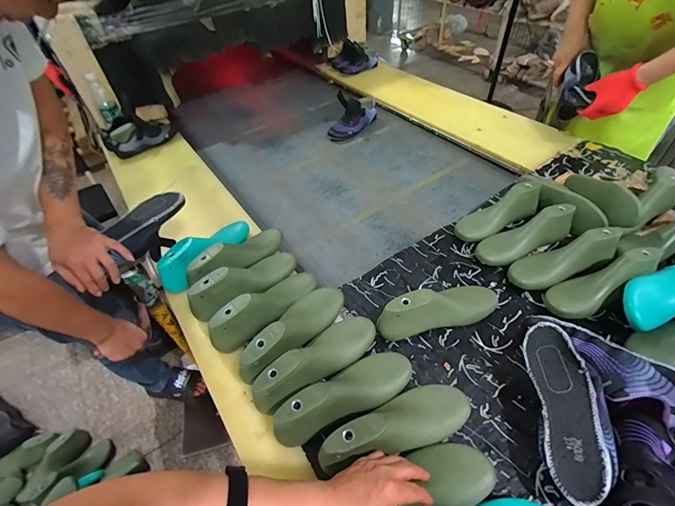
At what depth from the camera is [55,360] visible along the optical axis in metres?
1.343

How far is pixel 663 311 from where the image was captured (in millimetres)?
578

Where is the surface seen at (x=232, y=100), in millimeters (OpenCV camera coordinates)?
(-447, -651, 1448)

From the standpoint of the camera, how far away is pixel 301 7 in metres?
1.388

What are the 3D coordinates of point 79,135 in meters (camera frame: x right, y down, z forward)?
(-1.607, -0.736, 2.118)

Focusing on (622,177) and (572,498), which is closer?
(572,498)

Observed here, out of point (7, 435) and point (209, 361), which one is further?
point (7, 435)

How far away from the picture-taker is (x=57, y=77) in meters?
1.253

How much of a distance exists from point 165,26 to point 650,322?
58.15 inches

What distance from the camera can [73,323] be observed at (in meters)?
0.649

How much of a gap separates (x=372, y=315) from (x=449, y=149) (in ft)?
2.363

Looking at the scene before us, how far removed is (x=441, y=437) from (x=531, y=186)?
0.595 m

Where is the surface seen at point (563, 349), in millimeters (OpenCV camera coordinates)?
(337, 144, 506)

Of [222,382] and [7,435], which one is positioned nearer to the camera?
[222,382]

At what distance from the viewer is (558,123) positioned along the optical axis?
3.639 ft

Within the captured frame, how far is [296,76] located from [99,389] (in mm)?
1533

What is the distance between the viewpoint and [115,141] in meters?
1.075

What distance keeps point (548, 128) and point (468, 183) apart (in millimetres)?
369

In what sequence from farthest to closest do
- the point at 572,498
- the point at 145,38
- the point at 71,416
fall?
the point at 71,416, the point at 145,38, the point at 572,498

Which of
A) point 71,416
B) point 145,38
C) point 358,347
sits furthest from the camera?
point 71,416

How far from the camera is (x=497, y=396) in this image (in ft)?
1.833

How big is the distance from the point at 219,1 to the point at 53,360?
1.487m

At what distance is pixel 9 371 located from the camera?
1.344 m
